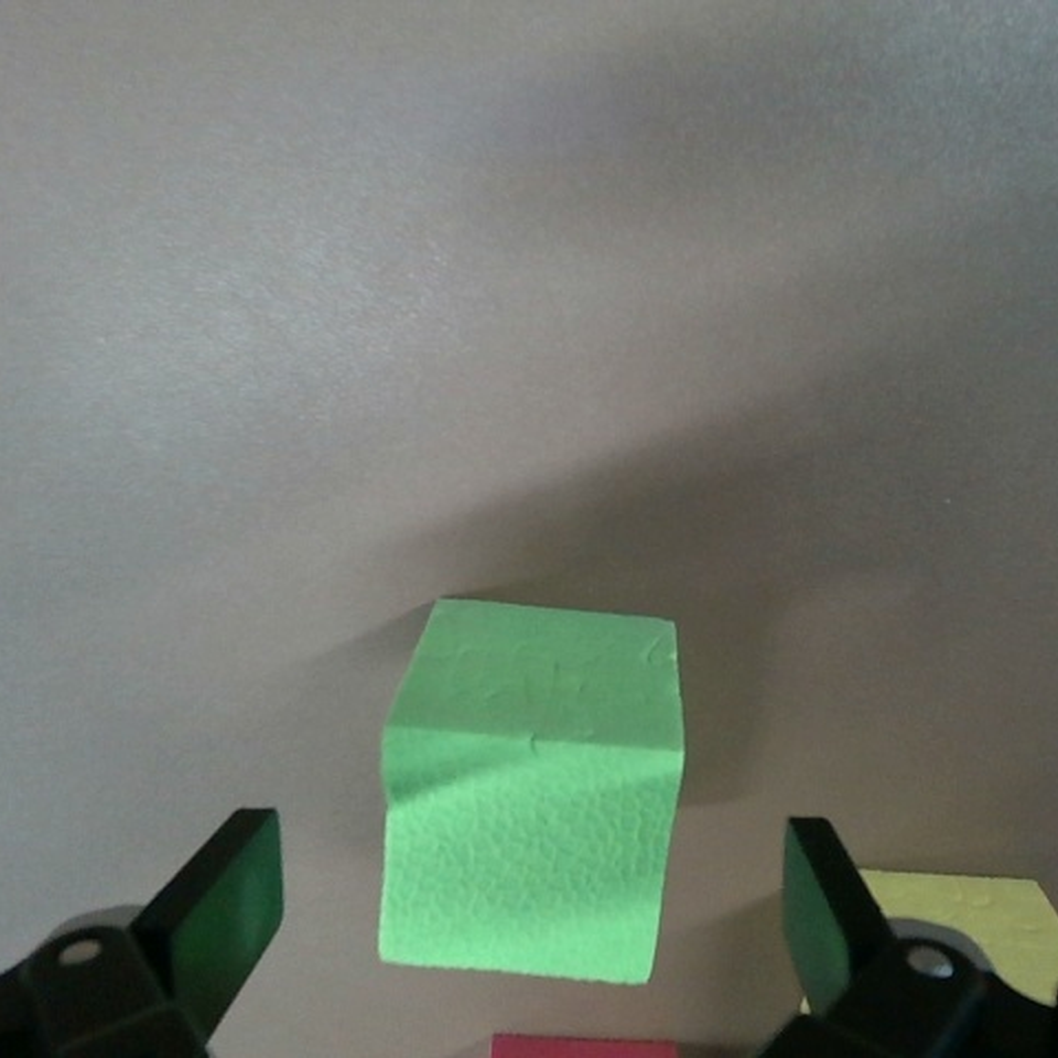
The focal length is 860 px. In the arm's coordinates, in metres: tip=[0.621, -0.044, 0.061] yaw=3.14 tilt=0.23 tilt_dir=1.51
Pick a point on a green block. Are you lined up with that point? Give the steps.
Green block: at (532, 790)
Where the gripper would land: (535, 837)
Error right in the image ≈ 0.000 m
Error up in the image ≈ 0.011 m
Image right, in the arm's axes = (cos(yaw), sin(yaw)) = (cos(3.14), sin(3.14)) = (-1.000, 0.002)
Image up, in the arm's axes = (-sin(yaw), cos(yaw)) = (-0.002, -1.000)
Move = error right × image right + error up × image up = 0.000 × (-1.000, 0.002) + 0.011 × (-0.002, -1.000) = (0.000, -0.011) m
New position = tip + move = (0.621, -0.044) + (0.000, -0.011) = (0.621, -0.055) m
Length of the move = √(0.000² + (-0.011)²) = 0.011 m
Lined up (within 0.02 m)? 0.011 < 0.02, so yes
